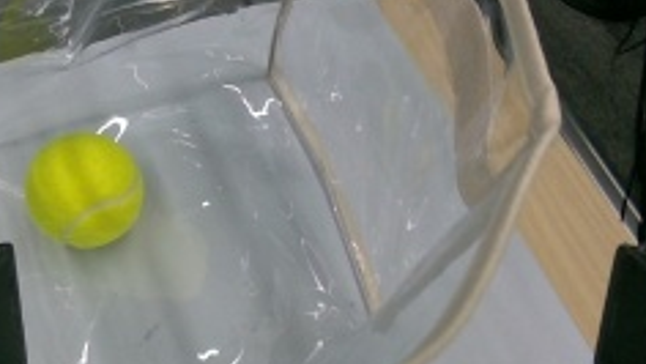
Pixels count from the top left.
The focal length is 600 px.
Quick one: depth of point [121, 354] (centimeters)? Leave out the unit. 32.6
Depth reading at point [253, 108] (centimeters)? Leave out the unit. 42.8
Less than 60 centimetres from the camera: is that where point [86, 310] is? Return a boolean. True
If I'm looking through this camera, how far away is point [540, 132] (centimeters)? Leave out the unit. 18.8
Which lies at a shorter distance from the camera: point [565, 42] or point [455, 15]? point [455, 15]
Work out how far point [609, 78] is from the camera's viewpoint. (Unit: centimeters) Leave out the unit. 145.3
